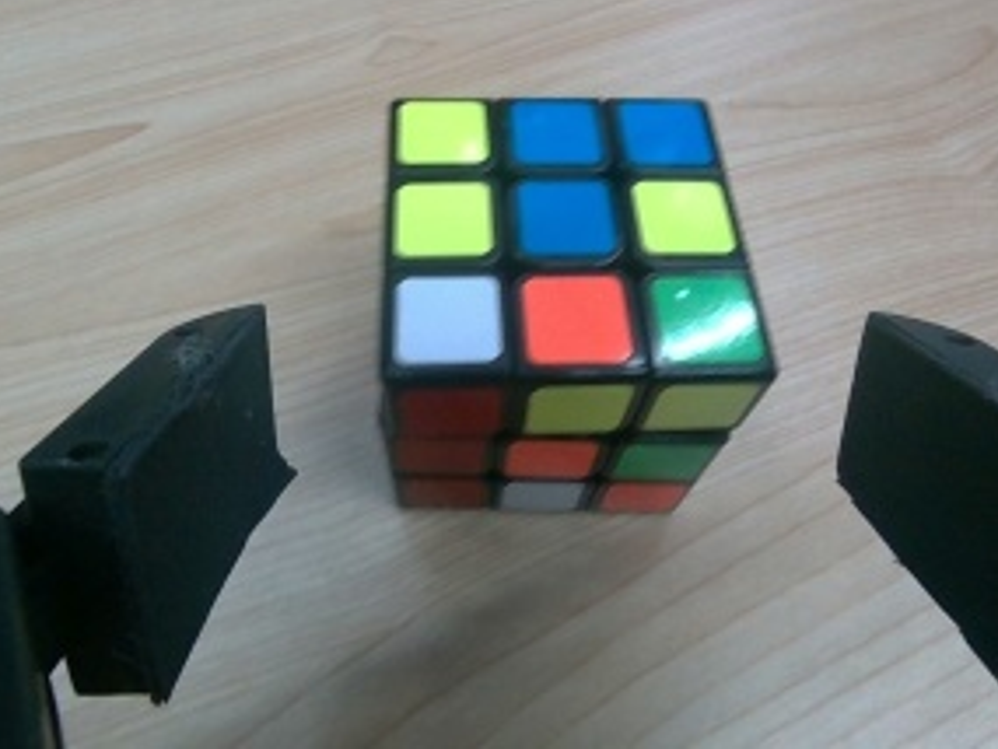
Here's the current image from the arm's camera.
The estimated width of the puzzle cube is 5.5 centimeters.
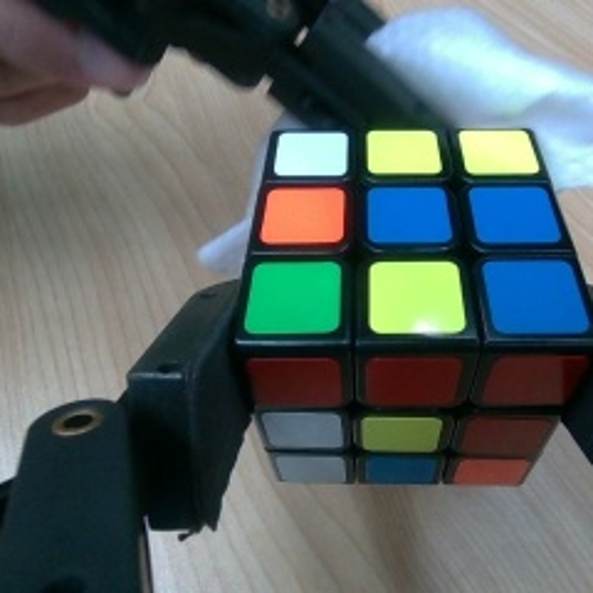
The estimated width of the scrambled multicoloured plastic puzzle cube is 4.8 centimeters.
